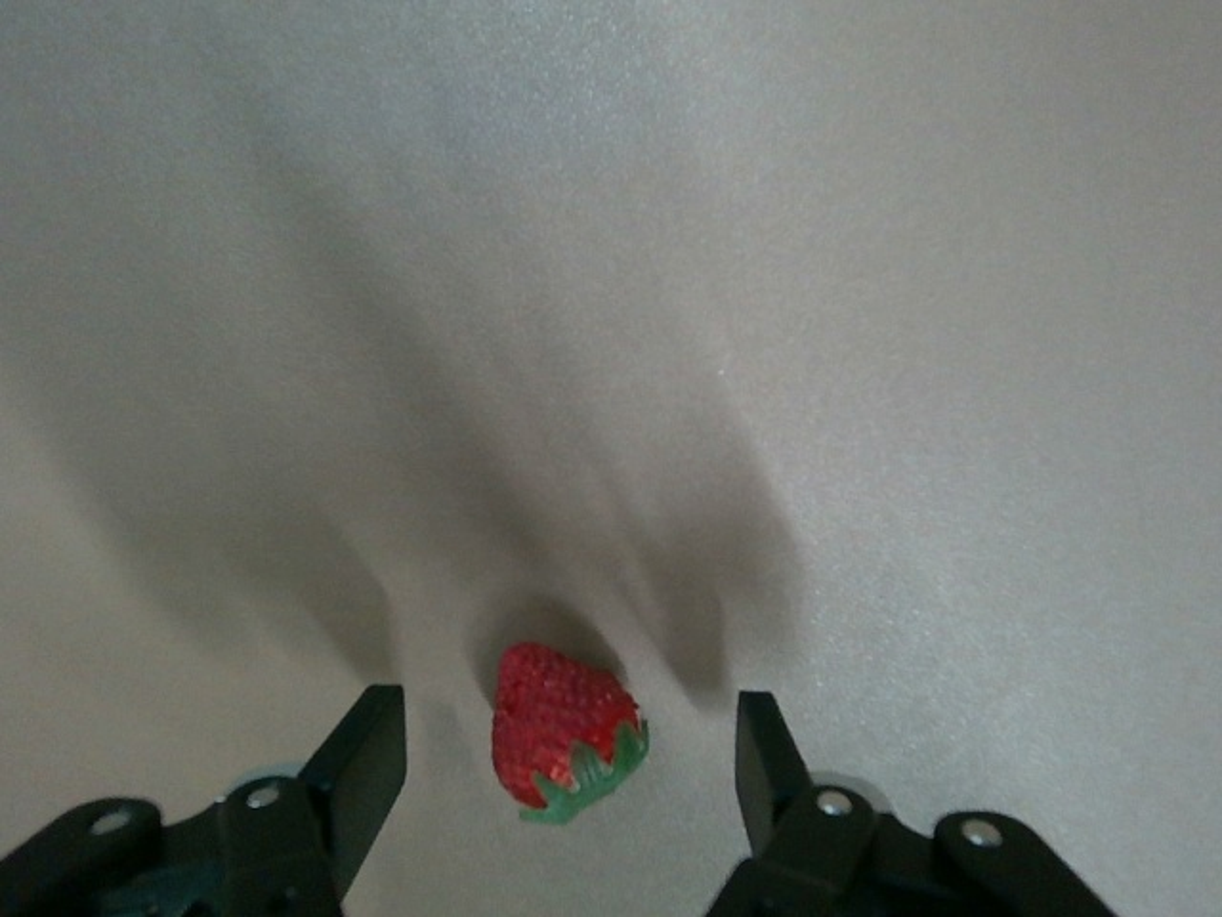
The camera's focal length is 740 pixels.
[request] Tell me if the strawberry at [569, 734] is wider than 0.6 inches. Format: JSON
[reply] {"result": true}
